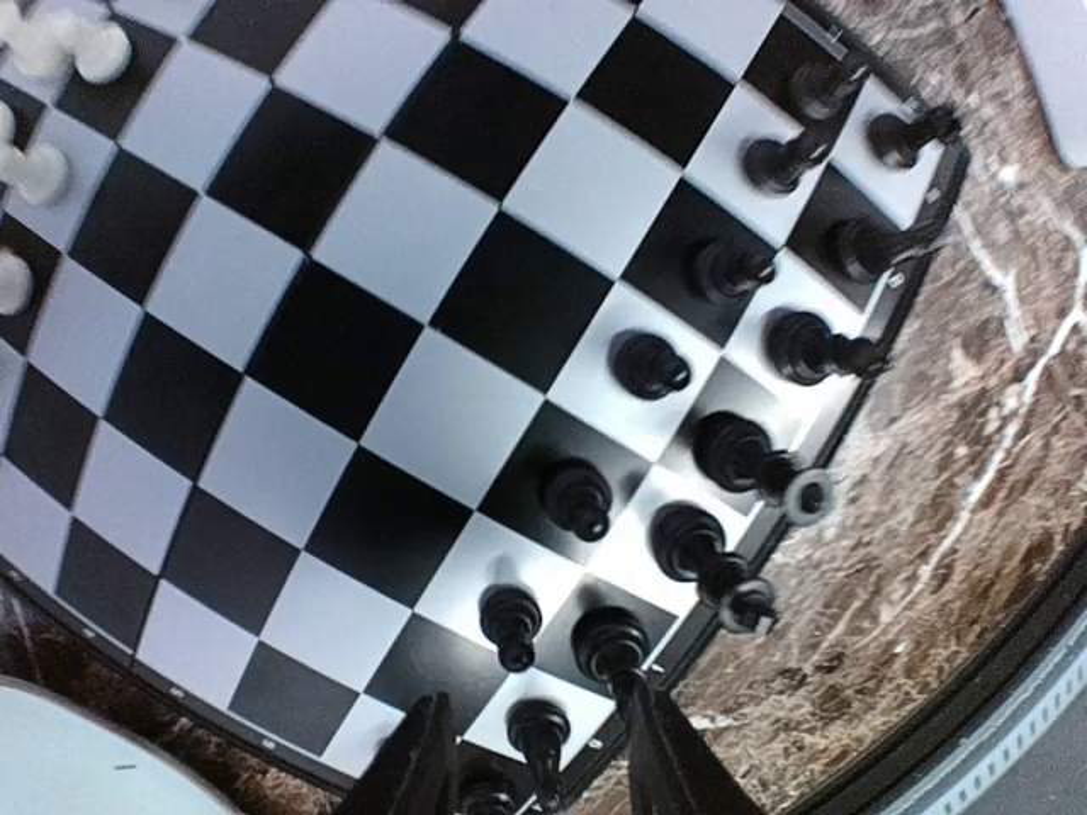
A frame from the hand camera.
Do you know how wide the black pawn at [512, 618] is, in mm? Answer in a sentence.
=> A gripper closing on the black pawn at [512, 618] needs an opening of about 14 mm.
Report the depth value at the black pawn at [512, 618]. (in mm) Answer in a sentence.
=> From the lens, the black pawn at [512, 618] is about 134 mm away.
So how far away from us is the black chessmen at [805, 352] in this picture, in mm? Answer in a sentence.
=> The estimated depth of the black chessmen at [805, 352] from the camera is 127 mm.
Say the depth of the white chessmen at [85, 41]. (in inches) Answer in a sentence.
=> Measured from the camera, the white chessmen at [85, 41] is 4.0 in away.
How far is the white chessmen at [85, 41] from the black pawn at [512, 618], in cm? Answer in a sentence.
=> In the real scene, the white chessmen at [85, 41] and the black pawn at [512, 618] are separated by 18.8 cm, point to point.
